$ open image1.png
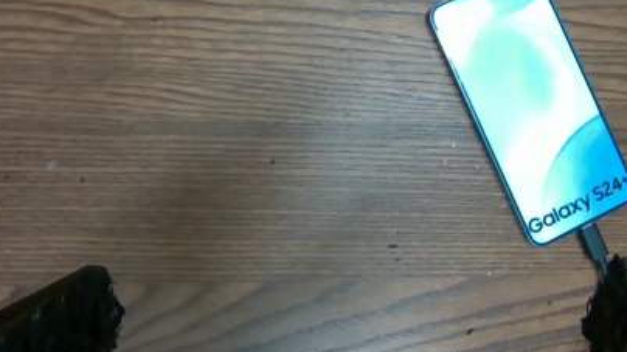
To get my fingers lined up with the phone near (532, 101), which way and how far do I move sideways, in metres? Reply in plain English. Roughly 0.102 m right for the phone near (532, 101).
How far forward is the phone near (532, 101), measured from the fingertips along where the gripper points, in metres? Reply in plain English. That'd be 0.205 m.
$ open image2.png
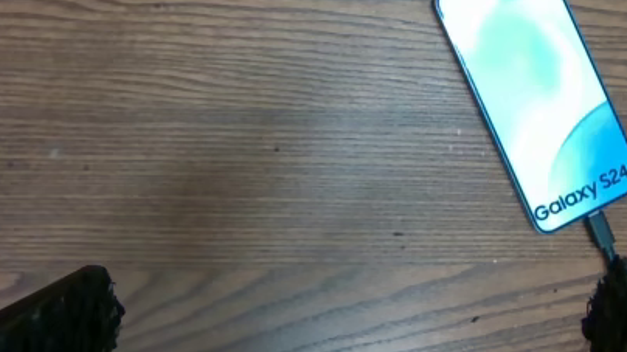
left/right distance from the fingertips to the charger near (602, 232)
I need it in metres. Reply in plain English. Around 0.146 m right.
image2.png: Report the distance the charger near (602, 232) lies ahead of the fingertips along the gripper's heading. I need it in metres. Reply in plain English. About 0.173 m, forward only.
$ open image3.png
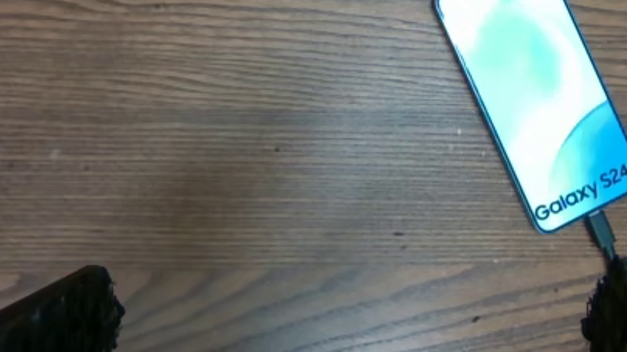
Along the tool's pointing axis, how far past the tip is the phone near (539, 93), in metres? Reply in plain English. That'd be 0.203 m.
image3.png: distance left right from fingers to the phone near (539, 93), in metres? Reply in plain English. Maybe 0.104 m right.
